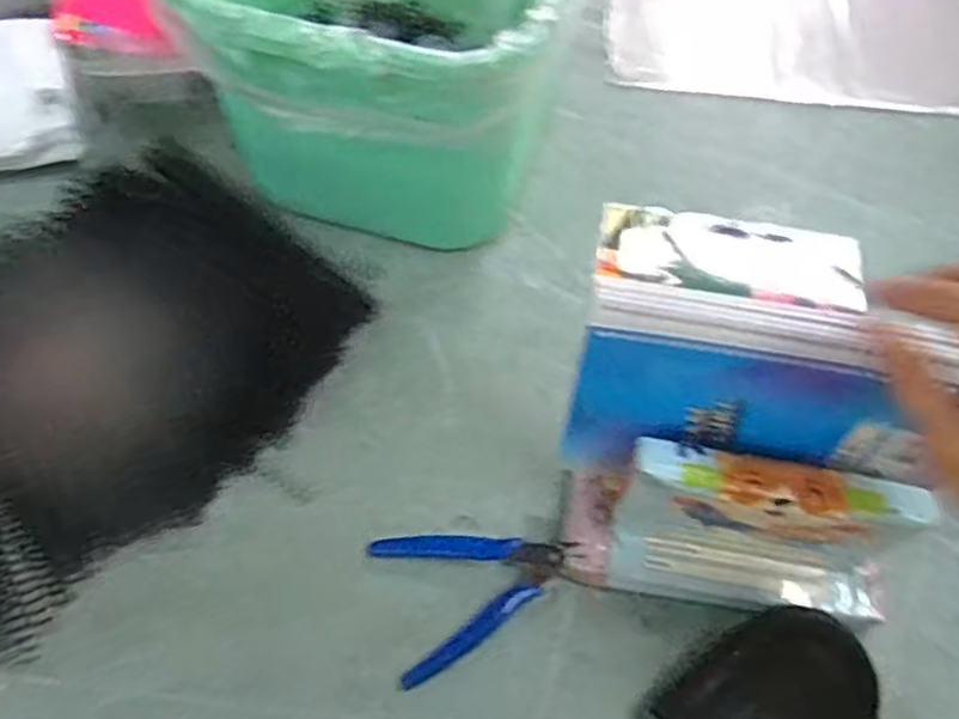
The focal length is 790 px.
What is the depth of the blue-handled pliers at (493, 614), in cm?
46.2
